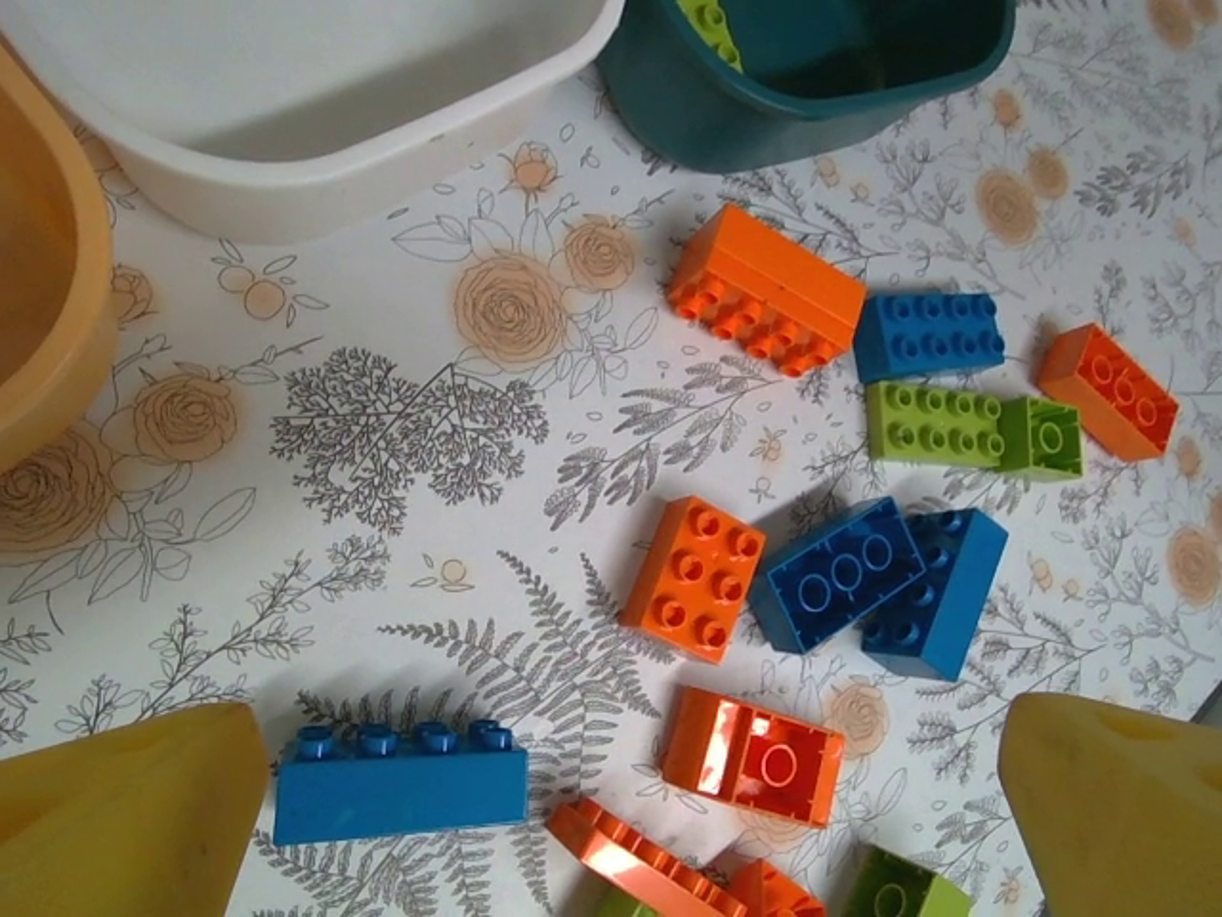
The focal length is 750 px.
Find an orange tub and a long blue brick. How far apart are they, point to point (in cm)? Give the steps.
Orange tub: pixel (29, 287), depth ≈ 20.2 cm
Long blue brick: pixel (398, 780), depth ≈ 19.1 cm
Difference in the image plane ≈ 16.7 cm
Depth difference = 20.2 − 19.1 = 1.1 cm
Total distance = √(difference in the image plane² + depth difference²) = √(16.7² + 1.1²) = 16.7 cm
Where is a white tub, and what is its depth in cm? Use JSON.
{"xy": [287, 144], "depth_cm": 23.6}
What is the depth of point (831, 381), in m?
0.304
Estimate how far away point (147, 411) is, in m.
0.212
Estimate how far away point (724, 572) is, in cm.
25.0
